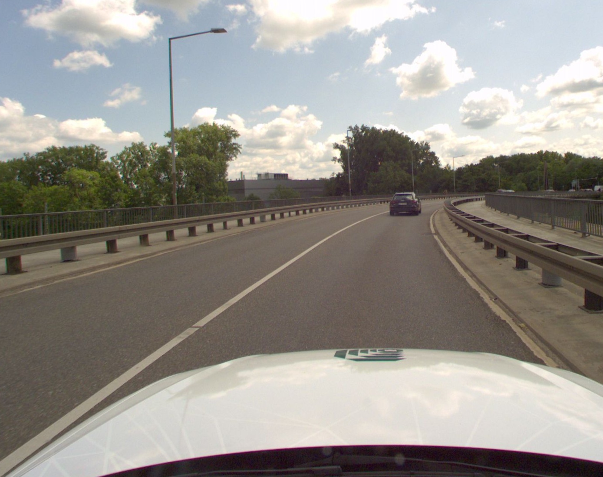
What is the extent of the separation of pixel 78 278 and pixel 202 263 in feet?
7.62

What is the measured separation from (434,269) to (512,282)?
2.02m

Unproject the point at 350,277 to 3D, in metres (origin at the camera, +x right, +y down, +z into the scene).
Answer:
(0.92, 0.67, 7.53)

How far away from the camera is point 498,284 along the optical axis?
6203mm

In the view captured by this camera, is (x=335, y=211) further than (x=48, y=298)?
Yes

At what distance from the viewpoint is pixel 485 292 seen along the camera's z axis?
19.7 ft

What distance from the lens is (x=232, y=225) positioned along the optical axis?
65.4 ft

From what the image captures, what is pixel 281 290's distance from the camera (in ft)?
22.5

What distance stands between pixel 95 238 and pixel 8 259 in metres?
1.87

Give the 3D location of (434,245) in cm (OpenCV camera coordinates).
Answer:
(376, 20, 1147)

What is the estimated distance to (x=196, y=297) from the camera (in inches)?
261

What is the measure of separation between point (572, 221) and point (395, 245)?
16.6ft

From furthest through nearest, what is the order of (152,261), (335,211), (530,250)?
(335,211), (152,261), (530,250)

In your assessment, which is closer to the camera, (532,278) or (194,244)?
(532,278)

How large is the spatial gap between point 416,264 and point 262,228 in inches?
414

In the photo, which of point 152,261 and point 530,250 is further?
point 152,261

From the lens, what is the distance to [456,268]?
7.90m

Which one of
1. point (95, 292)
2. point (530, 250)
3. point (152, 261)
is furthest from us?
point (152, 261)

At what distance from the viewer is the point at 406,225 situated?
59.7 ft

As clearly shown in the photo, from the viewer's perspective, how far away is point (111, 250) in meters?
11.3

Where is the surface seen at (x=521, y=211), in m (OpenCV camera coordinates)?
(9.13, -1.02, 16.27)

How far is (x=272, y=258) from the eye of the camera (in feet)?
33.1

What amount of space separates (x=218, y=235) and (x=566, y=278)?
41.3 ft
